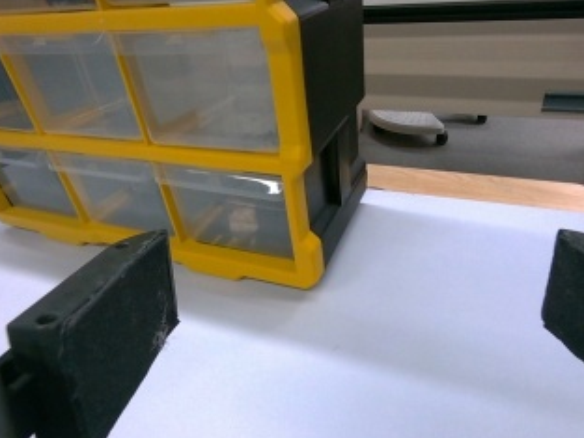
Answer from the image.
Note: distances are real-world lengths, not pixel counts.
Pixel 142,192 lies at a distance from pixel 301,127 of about 18.3 cm.
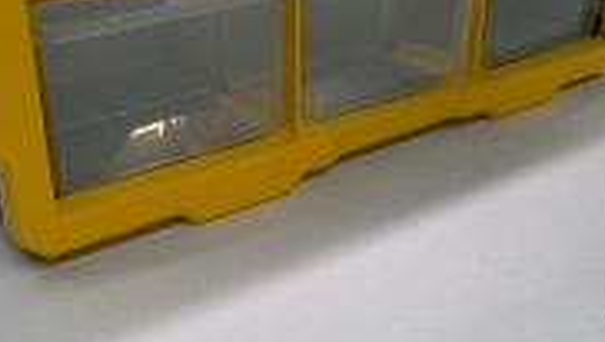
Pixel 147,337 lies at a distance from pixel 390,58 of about 19.5 cm.
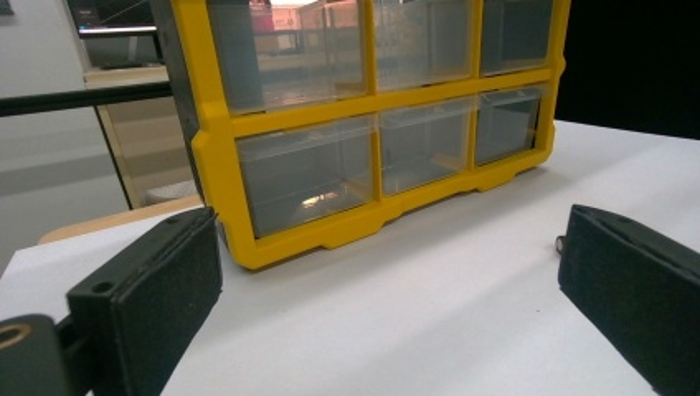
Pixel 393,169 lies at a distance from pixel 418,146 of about 3.5 cm.
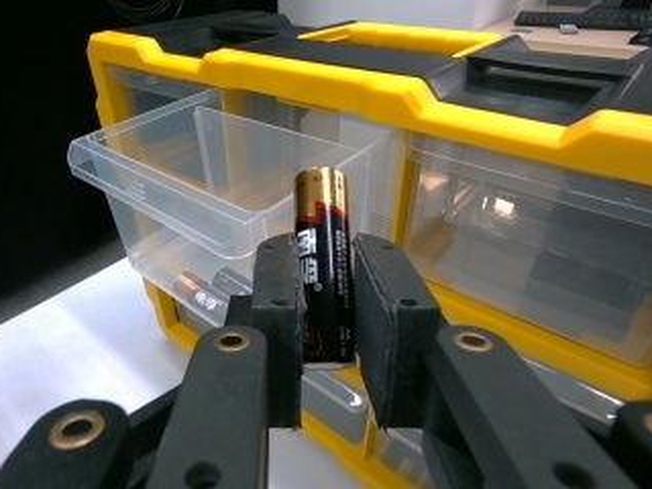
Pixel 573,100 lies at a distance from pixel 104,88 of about 30.3 cm.
